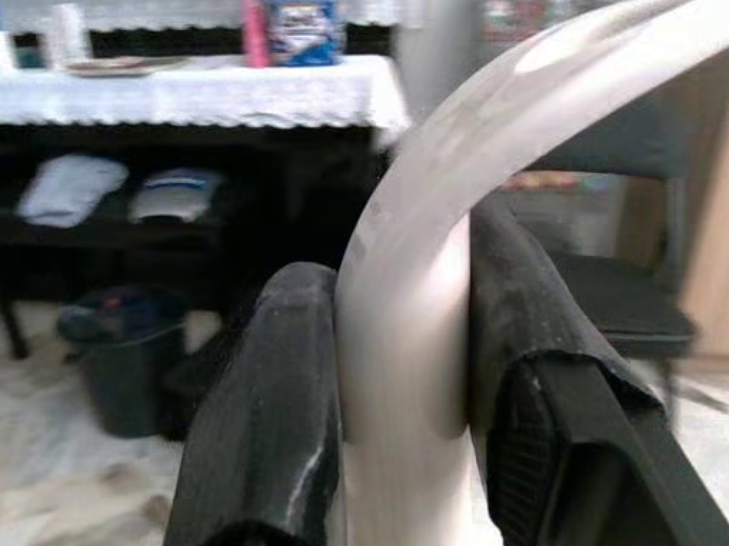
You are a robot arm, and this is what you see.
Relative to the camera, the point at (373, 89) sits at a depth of 1.096 meters.
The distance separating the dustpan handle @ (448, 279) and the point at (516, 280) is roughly 0.009 meters.
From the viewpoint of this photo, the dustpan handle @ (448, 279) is 0.071 meters away.
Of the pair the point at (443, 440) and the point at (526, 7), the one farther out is the point at (526, 7).
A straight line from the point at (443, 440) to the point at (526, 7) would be 1.467 meters long.
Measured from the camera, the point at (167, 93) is 1.151 meters away.
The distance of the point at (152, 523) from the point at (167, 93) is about 0.821 meters.
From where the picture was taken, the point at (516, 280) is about 0.073 meters away.
